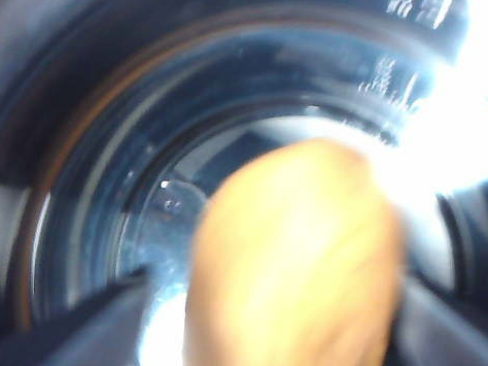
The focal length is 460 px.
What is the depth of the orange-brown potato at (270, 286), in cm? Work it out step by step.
Actual size ~ 5.2 cm
Edge pixels: (190, 281), (398, 296)
Size in pixels = sqrt((398 - 190)**2 + (296 - 281)**2) = 209 px
Distance = focal length * actual size / size in pixels = 460 * 5.2 / 209 = 11.4 cm
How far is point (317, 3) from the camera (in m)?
0.136
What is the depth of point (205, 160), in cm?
18.0
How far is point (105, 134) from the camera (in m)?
0.165
